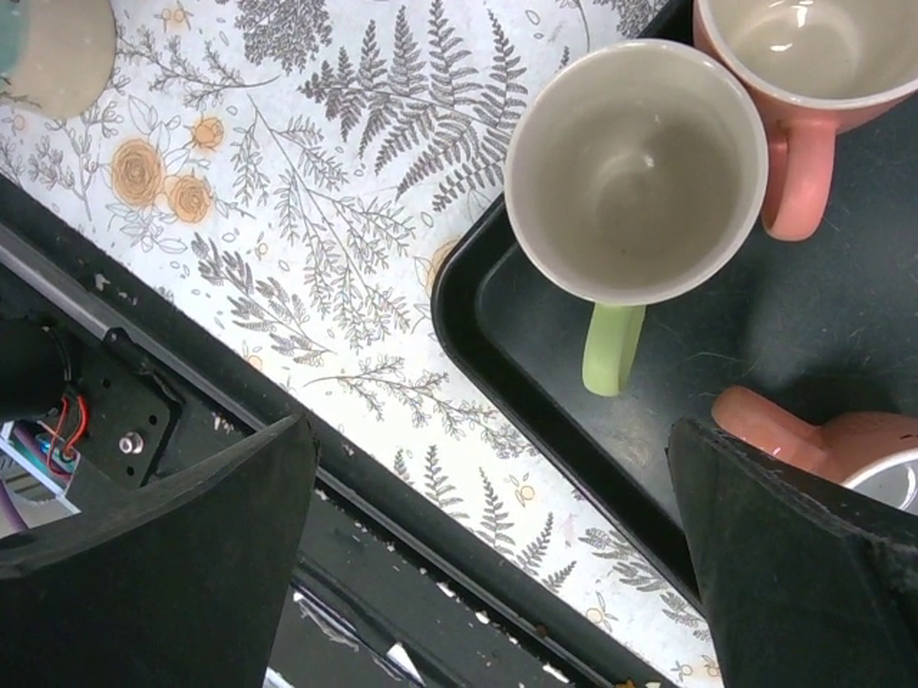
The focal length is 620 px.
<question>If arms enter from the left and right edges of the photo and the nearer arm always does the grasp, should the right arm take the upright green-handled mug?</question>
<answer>Yes</answer>
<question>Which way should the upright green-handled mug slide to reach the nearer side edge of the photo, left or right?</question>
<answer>Right</answer>
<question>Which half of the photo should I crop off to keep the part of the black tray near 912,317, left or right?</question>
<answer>Left</answer>
